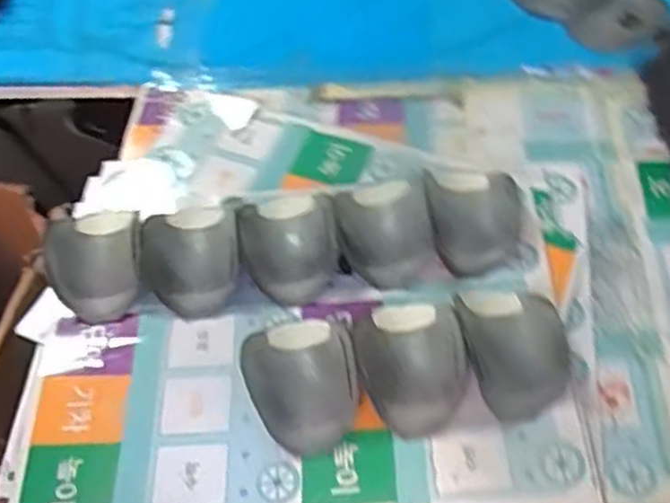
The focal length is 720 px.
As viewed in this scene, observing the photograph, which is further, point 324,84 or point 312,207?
point 324,84

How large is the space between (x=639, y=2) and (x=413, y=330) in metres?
0.652

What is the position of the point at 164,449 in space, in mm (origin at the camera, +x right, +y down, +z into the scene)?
(-163, 190, 682)

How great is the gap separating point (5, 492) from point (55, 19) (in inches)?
29.02

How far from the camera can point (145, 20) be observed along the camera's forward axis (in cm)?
108.0

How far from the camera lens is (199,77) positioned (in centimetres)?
99.2

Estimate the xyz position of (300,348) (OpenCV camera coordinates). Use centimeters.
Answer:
(-3.5, 9.8, 72.3)

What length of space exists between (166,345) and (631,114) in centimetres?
63.8

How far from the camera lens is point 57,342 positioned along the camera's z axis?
764mm

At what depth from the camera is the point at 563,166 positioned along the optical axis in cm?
86.0

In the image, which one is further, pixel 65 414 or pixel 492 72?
pixel 492 72

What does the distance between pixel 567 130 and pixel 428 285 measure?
299 mm

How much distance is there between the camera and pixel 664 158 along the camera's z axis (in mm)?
868

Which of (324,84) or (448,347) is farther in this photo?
(324,84)

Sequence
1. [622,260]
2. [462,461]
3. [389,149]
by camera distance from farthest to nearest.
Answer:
1. [389,149]
2. [622,260]
3. [462,461]

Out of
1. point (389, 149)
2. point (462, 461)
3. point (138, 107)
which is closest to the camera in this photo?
point (462, 461)

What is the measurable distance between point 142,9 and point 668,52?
2.472 ft

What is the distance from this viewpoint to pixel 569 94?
3.057 ft

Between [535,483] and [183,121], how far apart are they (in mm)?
629

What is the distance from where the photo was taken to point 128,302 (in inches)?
30.65

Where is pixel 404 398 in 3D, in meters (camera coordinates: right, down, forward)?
(0.067, 0.142, 0.686)

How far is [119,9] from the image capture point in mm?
1120

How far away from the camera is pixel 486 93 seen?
0.940 m
